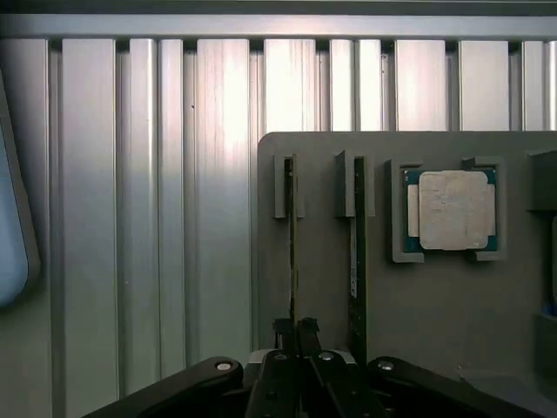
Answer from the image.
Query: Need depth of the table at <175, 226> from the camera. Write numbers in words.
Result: twenty centimetres
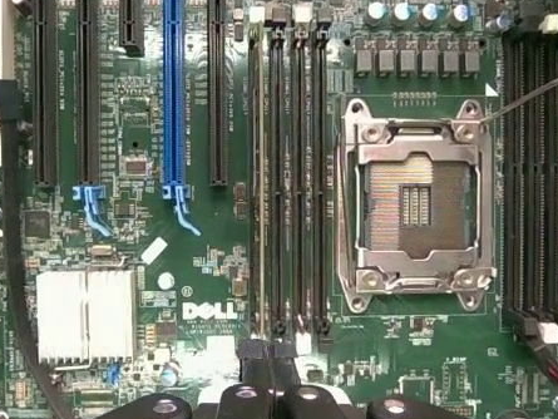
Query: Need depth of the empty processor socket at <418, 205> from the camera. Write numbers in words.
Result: twenty-four centimetres
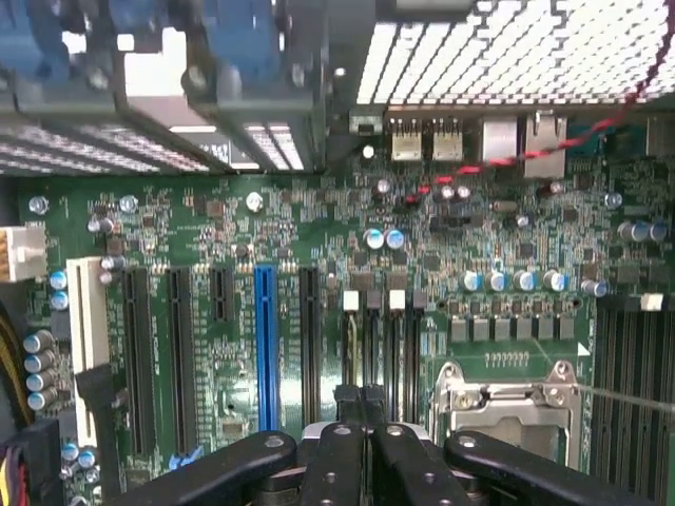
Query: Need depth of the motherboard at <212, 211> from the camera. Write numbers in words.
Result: nineteen centimetres
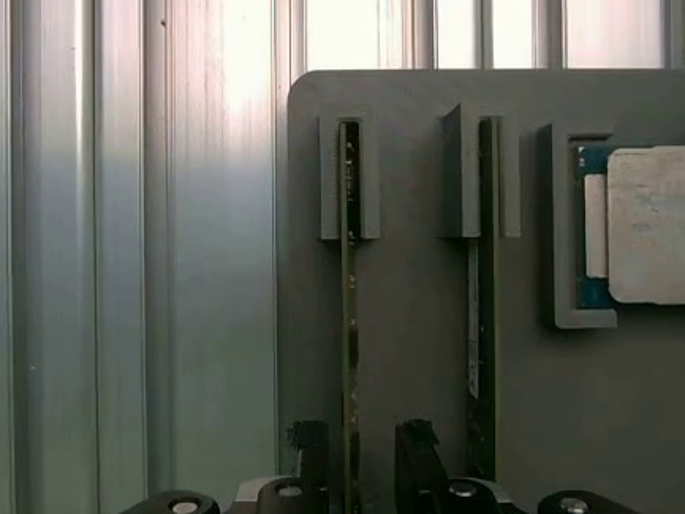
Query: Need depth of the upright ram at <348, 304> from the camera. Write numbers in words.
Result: seventeen centimetres
